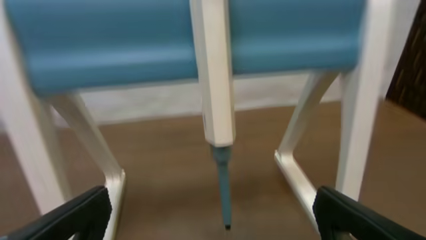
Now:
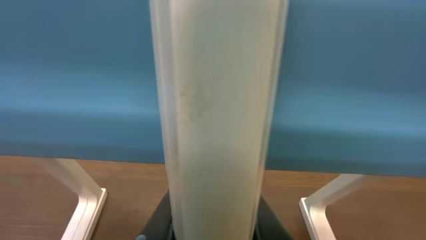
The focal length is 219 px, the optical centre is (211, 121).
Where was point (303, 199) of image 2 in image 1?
[276, 151]
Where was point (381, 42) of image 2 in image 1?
[254, 13]
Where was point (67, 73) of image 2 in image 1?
[126, 47]
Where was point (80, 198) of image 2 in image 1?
[107, 176]
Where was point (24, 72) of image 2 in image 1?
[107, 49]
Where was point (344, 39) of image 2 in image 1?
[238, 14]
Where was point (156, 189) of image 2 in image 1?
[165, 168]
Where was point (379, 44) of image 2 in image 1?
[253, 14]
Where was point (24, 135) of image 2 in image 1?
[108, 80]
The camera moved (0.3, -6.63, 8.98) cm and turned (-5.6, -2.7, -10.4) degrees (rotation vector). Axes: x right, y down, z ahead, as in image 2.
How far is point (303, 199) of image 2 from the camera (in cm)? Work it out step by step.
Same point in image 1: (276, 151)
Lens distortion: small
Corrected for the turn = (276, 151) rotated by (5.6, 2.7, 10.4) degrees = (282, 142)
Shift in y = 142 - 199 = -57 px
Pixels from centre = 142 - 121 = 21 px
Depth = (focal length * move down - pixels from centre * move ahead) / shift = (219 * (-6.63) - 21 * 8.98) / (-57) = (-1451.97 - 188.58) / (-57) = -1640.55 / (-57) = 28.8 cm
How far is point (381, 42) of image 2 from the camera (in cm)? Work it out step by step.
Same point in image 1: (254, 13)
Lens distortion: small
Corrected for the turn = (254, 13) rotated by (5.6, 2.7, 10.4) degrees = (290, -5)
Shift in x = 290 - 381 = -91 px
Pixels from centre = 290 - 211 = 79 px
Depth = (focal length * move right - pixels from centre * move ahead) / shift = (219 * 0.3 - 79 * 8.98) / (-91) = (65.7 - 709.42) / (-91) = -643.72 / (-91) = 7.1 cm
